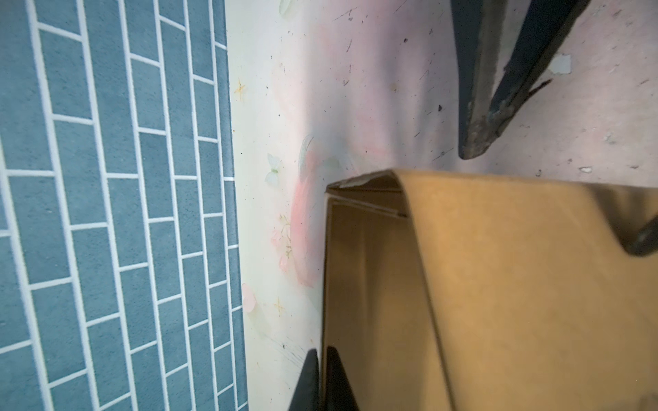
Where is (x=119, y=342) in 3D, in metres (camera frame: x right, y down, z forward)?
(-0.295, 0.161, 0.338)

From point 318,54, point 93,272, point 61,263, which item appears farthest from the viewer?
point 93,272

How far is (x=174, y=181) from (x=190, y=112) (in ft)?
0.361

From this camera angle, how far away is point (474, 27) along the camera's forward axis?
0.061 m

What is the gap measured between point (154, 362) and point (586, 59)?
0.570 metres

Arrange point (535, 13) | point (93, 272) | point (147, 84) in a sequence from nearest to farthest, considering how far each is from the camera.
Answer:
point (535, 13) < point (93, 272) < point (147, 84)

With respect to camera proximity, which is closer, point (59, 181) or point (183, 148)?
point (59, 181)

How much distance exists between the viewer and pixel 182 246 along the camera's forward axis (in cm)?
39.1

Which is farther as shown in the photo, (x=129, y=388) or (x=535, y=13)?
(x=129, y=388)

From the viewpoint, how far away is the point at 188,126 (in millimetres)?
382

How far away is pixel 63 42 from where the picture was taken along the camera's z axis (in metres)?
0.275

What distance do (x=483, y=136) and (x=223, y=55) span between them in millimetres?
474

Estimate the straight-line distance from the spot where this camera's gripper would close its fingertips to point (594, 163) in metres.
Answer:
0.185

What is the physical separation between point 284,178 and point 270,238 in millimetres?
93

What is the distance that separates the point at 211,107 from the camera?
40.6 centimetres

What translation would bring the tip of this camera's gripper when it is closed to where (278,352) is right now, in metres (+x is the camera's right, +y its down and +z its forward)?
(-0.067, 0.144, 0.285)

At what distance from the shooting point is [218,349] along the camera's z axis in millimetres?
459

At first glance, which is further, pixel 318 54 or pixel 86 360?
pixel 86 360

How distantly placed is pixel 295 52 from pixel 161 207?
290 mm

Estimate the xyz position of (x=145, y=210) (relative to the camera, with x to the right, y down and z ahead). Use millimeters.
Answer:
(-263, -21, 348)

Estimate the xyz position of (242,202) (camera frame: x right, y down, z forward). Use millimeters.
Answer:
(-135, -35, 403)

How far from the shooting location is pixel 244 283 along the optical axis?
42.8cm

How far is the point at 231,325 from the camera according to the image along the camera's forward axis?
47.5cm

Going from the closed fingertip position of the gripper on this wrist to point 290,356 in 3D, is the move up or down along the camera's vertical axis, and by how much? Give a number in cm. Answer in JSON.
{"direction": "down", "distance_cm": 13.8}

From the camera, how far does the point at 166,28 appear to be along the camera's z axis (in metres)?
0.347

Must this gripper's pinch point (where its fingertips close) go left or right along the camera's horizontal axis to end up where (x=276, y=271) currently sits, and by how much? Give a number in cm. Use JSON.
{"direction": "left", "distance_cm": 6.8}

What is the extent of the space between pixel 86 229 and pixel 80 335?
0.435 feet
